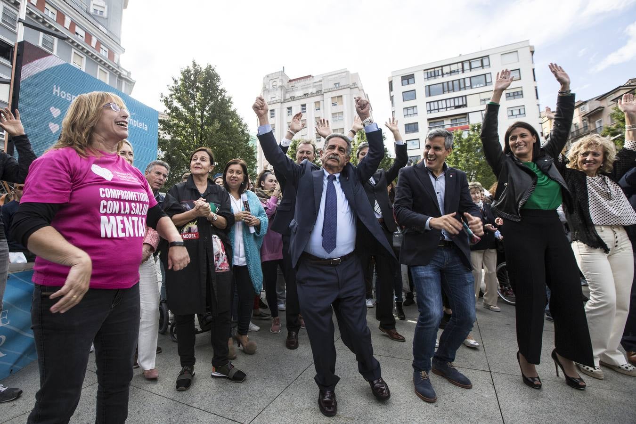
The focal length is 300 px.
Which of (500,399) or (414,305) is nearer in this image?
(500,399)

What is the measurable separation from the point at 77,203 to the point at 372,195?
9.83 feet

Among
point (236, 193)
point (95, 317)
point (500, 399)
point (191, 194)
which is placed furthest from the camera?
point (236, 193)

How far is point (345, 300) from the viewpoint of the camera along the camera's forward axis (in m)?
2.48

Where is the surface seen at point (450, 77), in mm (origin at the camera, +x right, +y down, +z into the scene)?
(22244, -22641, 49688)

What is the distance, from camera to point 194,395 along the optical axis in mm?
2520

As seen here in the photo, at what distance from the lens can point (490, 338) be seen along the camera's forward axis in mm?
3732

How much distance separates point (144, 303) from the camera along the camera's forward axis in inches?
114

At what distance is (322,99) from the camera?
52.9m

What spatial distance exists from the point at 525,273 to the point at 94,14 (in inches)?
1895

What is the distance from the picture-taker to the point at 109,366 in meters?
1.57

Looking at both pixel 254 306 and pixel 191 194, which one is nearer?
pixel 191 194

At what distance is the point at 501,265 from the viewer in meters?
5.70

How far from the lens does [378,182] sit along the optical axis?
3.82 m

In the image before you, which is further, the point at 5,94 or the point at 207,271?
the point at 5,94

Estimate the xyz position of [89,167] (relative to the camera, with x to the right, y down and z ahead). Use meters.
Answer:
(-1.17, -0.23, 1.51)

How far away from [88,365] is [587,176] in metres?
5.65

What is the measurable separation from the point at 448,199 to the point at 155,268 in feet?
10.00

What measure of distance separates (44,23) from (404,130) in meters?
45.8

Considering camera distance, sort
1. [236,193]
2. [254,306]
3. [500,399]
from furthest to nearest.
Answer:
[254,306] → [236,193] → [500,399]

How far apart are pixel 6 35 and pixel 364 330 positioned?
33.9 metres

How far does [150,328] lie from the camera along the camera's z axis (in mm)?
2900

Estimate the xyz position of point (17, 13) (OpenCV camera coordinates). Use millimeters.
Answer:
(-23449, -15504, 23047)
